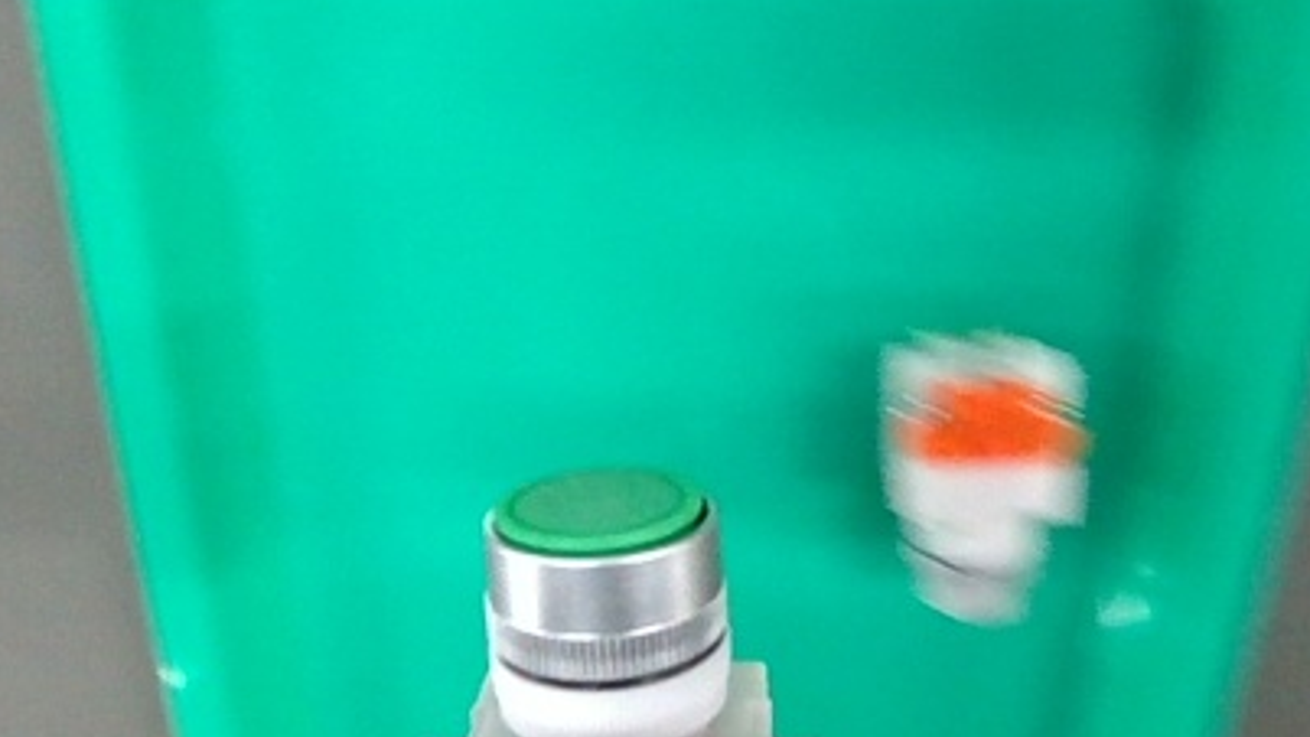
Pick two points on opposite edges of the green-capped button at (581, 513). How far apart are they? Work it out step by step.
True span ≈ 2.3 cm
Edge pixels: (496, 513), (702, 513)
Span in the image = 702 − 496 = 206 px
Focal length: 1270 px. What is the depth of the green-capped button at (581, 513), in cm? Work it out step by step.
Depth = focal length × true span / span in the image = 1270 × 2.3 / 206 = 14.2 cm
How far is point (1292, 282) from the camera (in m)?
0.260
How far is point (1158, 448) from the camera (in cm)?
30.0
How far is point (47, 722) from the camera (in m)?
0.359
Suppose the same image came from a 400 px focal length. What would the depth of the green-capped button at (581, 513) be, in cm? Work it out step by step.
Depth = focal length × true span / span in the image = 400 × 2.3 / 206 = 4.5 cm
